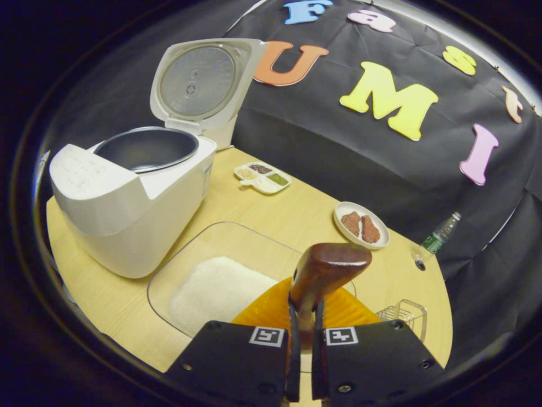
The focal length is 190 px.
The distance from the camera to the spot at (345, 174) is 66.6cm.
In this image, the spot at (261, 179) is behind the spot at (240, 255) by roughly 24.5cm.
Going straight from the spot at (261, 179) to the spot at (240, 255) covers 30.9cm.
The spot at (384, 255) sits 41.1cm from the camera.
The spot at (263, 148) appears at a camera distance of 75.2cm.
